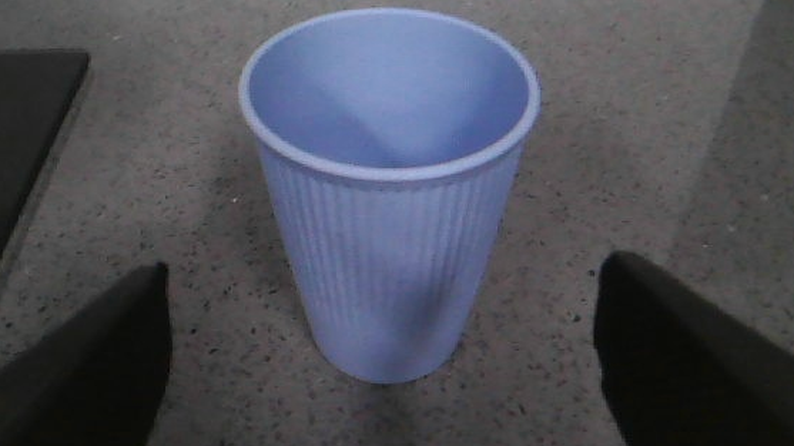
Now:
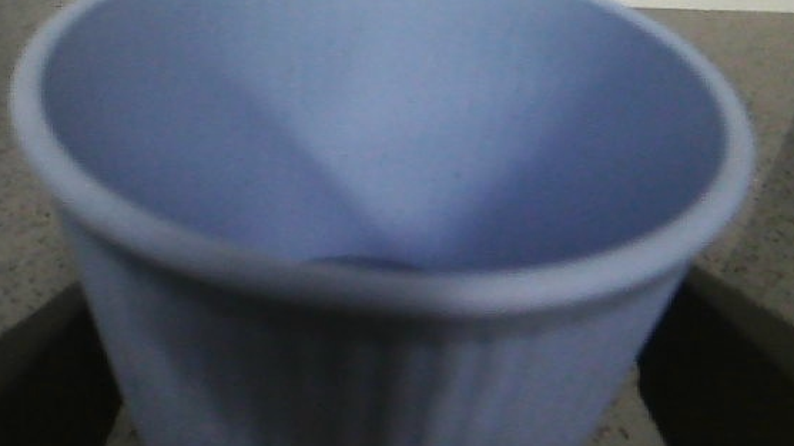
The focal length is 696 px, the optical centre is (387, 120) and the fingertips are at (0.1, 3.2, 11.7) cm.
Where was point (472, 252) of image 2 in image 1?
[429, 158]
